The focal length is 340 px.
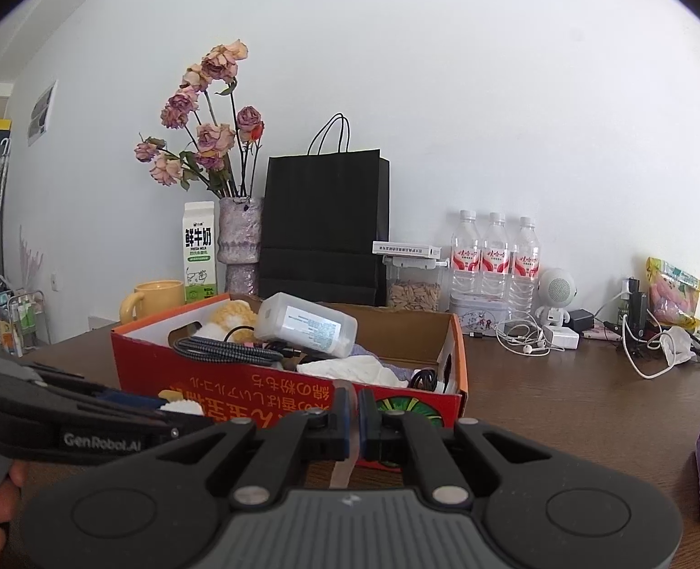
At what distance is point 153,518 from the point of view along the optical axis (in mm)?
39

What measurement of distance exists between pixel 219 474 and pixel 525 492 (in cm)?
6.2

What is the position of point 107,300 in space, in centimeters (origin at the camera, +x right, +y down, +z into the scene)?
(-93.6, 3.8, 106.1)

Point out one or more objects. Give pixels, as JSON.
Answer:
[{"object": "thin clear plastic strip", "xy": [340, 472]}]

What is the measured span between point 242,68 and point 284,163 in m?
0.41

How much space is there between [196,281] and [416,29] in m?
0.79

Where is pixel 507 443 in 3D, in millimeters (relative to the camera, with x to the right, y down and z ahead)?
(39, 38, 70)

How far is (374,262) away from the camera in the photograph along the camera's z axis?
0.63 meters

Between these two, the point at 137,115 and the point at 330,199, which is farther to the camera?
the point at 137,115

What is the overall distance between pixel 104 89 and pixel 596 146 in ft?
5.57

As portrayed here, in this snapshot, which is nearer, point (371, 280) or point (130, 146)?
point (371, 280)

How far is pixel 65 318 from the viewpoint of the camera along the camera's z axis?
121.1 centimetres

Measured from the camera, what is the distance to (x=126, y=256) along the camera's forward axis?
3.253ft

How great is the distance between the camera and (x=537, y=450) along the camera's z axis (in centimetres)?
6.3

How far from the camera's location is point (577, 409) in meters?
0.29

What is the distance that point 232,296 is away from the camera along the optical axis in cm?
49.0

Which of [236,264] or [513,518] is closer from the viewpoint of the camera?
[513,518]

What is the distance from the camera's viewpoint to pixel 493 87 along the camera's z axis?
2.015 ft
